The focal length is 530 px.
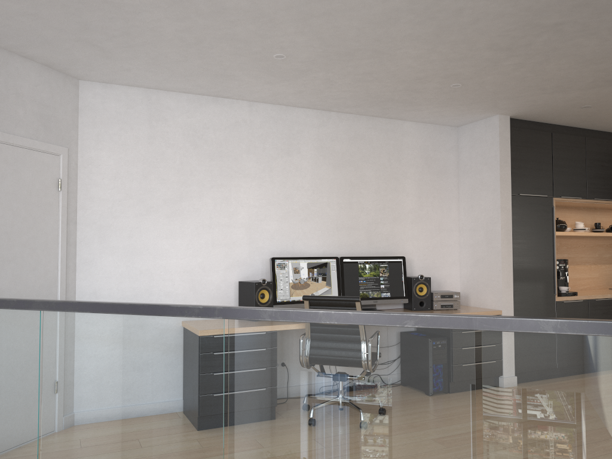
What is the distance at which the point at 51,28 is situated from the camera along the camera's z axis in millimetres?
3239

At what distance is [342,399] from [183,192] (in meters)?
2.91

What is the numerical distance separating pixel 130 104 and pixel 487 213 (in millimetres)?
3570

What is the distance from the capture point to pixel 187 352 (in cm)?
230

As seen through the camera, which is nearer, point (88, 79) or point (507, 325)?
point (507, 325)

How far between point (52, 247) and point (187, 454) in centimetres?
230

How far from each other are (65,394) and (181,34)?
2.20m

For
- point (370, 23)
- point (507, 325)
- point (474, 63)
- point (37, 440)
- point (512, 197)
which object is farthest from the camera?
point (512, 197)

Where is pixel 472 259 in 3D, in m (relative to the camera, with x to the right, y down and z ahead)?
(1.76, 0.32, 5.60)

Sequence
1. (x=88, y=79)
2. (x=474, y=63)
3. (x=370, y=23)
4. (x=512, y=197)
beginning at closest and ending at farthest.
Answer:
1. (x=370, y=23)
2. (x=474, y=63)
3. (x=88, y=79)
4. (x=512, y=197)

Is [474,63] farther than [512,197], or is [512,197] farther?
[512,197]

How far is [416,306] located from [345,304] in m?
1.40

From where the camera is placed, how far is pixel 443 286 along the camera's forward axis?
18.6 ft

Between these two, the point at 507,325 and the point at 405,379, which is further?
the point at 405,379

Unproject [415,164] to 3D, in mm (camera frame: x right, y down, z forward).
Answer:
(1148, -682, 5576)

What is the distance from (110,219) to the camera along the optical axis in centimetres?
427

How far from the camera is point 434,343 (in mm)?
1946

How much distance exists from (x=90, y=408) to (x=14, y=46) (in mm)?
2494

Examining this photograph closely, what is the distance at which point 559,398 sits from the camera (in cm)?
180

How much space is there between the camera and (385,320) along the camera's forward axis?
6.52 feet

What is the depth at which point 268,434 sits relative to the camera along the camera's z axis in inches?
84.7

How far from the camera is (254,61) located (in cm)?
382

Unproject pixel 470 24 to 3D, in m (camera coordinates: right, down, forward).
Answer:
(0.99, -1.24, 3.20)
